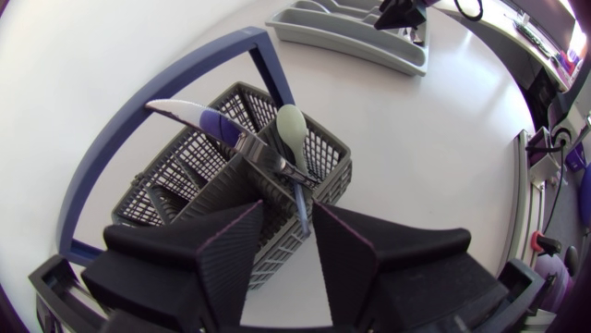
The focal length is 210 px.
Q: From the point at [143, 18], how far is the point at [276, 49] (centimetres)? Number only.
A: 38.9
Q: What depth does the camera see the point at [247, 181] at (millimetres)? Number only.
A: 205
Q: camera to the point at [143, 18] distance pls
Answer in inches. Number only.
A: 15.0
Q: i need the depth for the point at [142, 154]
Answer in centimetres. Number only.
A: 35.3
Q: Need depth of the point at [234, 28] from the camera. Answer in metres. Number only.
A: 0.534
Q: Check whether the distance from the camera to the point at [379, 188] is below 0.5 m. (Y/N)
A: Y
